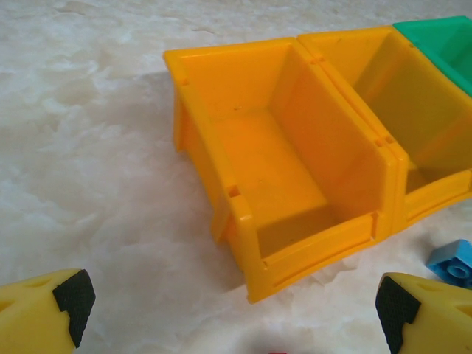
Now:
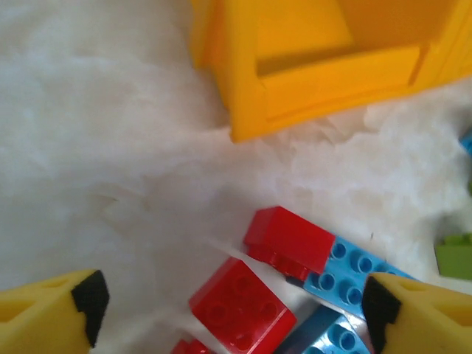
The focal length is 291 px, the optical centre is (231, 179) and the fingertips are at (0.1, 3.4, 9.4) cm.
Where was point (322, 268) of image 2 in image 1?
out of view
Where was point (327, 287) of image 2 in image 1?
out of view
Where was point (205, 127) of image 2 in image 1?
[222, 288]
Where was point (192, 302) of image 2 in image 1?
out of view
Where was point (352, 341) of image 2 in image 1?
out of view
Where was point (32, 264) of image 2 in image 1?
out of view
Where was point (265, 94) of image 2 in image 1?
[269, 269]
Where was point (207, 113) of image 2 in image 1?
[223, 276]
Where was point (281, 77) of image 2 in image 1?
[277, 255]
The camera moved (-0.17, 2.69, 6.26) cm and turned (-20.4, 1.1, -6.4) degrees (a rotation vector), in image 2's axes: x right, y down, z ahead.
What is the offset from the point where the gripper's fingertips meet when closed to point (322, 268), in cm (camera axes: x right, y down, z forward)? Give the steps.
Same point in image 1: out of view, so can't triangulate
Depth ≈ 12.9 cm
Right of the camera = (x - centre x) · depth / focal length = (322 - 231) · 12.9 / 291 = 4.0 cm
Down from the camera = (y - centre y) · depth / focal length = (268 - 179) · 12.9 / 291 = 3.9 cm
Offset = (right, down, depth) - fingertips = (4.0, 3.9, 12.9) - (0.1, 3.4, 9.4) = (3.9, 0.5, 3.5) cm
Between the fingers? no
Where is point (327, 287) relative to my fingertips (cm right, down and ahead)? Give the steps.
Same point in image 1: out of view, so can't triangulate
Depth ≈ 13.9 cm
Right of the camera = (x - centre x) · depth / focal length = (327 - 231) · 13.9 / 291 = 4.6 cm
Down from the camera = (y - centre y) · depth / focal length = (287 - 179) · 13.9 / 291 = 5.2 cm
Offset = (right, down, depth) - fingertips = (4.6, 5.2, 13.9) - (0.1, 3.4, 9.4) = (4.5, 1.8, 4.5) cm
Between the fingers? no
